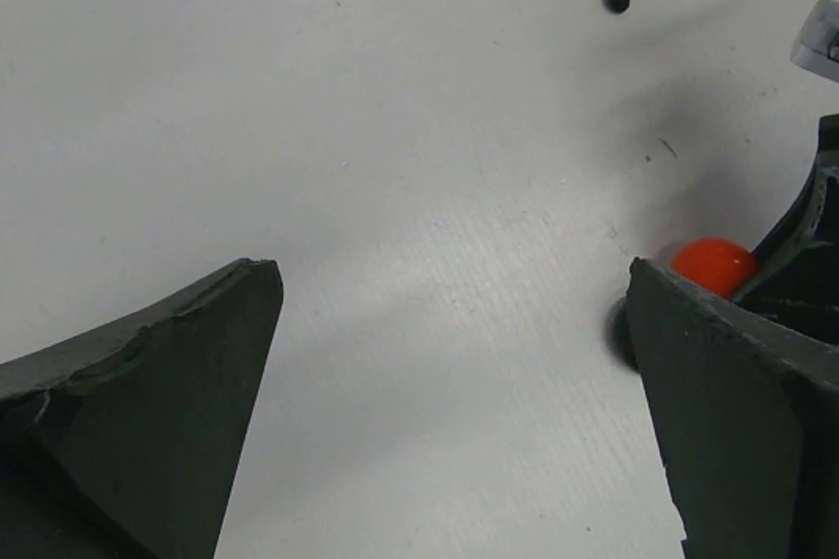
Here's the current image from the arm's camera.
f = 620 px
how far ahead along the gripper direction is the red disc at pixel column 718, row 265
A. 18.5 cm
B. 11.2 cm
B
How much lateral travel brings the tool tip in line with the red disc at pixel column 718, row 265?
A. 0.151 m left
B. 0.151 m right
B
